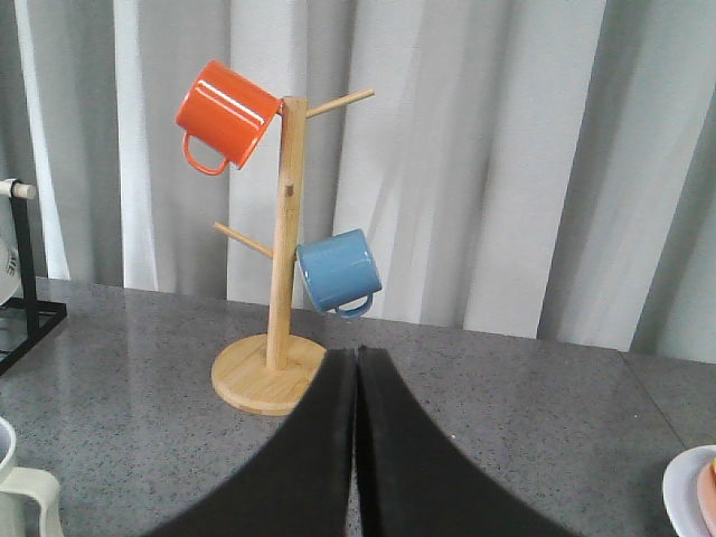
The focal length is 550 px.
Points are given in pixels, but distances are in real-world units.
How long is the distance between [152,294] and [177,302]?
1.50 inches

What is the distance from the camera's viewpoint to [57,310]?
0.642 metres

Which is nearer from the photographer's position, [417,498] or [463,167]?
[417,498]

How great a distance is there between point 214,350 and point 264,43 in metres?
0.338

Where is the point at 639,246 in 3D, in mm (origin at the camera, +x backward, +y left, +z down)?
(-657, -337, -11)

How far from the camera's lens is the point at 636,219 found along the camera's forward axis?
64.1 cm

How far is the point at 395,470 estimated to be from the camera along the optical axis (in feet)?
0.229

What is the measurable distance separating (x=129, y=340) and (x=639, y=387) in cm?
58.5

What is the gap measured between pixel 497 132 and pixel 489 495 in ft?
2.004

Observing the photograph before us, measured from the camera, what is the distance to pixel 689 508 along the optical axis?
43.6cm

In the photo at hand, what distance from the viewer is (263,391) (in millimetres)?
549

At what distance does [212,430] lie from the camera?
0.506 metres

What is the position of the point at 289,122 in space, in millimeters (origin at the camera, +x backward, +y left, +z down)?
(-473, 56, -114)

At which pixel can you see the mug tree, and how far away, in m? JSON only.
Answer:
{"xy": [274, 281], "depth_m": 0.546}

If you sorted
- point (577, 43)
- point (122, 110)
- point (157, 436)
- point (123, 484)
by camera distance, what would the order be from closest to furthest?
point (123, 484)
point (157, 436)
point (577, 43)
point (122, 110)

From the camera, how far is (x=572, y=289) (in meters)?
0.711

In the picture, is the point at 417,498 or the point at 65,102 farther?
the point at 65,102

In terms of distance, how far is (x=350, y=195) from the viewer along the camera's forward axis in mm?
663
